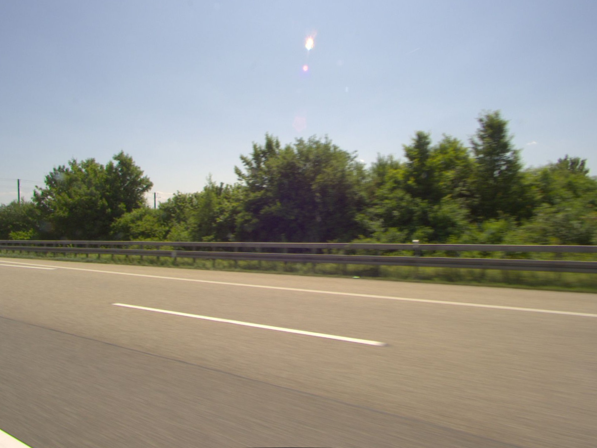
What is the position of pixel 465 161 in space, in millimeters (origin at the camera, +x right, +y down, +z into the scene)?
(8451, -3013, 18868)

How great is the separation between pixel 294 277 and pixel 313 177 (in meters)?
6.48

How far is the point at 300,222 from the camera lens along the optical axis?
18.1m

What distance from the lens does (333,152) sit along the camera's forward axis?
1902 cm

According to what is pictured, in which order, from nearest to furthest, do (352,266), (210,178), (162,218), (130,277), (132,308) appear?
(132,308)
(130,277)
(352,266)
(210,178)
(162,218)

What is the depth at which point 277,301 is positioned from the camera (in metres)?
8.60

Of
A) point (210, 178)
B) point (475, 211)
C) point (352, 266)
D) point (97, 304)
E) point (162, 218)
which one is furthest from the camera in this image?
point (162, 218)

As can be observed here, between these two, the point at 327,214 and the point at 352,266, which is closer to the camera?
the point at 352,266

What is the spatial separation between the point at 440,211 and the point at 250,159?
1062 centimetres

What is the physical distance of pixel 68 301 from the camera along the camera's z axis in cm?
845

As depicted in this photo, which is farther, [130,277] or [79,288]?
[130,277]

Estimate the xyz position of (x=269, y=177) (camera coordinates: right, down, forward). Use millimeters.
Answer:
(-1635, -2461, 20324)

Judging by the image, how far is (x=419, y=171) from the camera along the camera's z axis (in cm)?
1830

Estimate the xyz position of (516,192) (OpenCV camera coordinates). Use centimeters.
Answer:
(979, -137, 1686)

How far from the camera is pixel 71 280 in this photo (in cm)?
1234

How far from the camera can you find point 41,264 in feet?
62.7

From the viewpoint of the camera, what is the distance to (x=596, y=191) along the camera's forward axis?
56.2 ft

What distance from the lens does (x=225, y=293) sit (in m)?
9.57

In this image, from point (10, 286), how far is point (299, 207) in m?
12.1

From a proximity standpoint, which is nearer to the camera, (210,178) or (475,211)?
(475,211)

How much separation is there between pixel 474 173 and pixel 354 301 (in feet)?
43.1

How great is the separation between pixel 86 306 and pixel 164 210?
20.2 m

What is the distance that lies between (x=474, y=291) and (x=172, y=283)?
9.11 m
